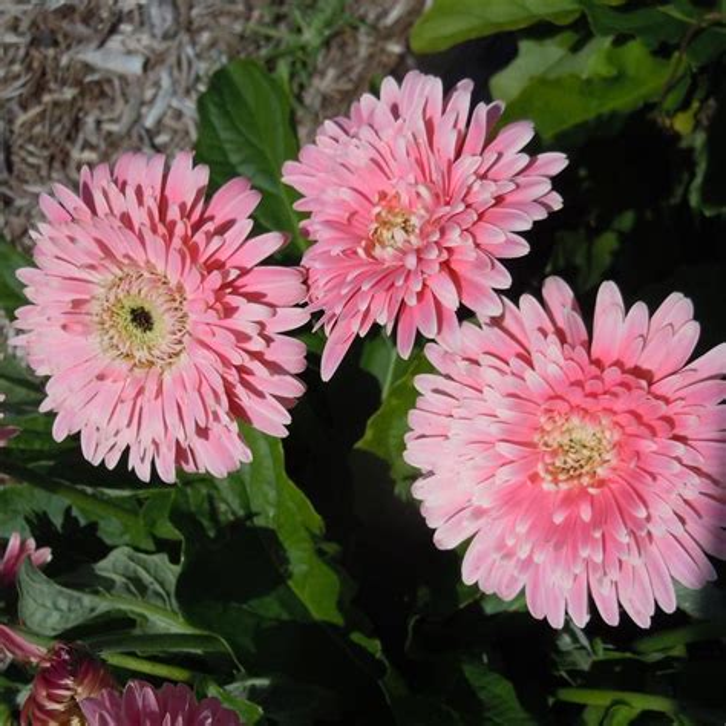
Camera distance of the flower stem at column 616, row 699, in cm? 55.3
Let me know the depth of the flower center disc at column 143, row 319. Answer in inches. 20.4
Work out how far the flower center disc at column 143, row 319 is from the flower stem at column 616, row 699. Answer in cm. 19.0
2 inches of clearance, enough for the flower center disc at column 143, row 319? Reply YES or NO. YES.
